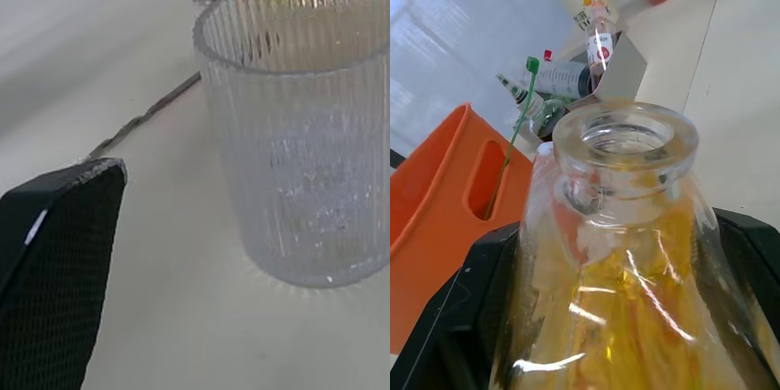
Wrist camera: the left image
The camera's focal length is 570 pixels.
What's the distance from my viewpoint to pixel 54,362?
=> 0.076 m
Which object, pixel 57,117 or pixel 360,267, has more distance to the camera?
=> Pixel 57,117
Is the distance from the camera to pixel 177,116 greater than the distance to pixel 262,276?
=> Yes
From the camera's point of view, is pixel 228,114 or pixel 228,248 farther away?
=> Pixel 228,248
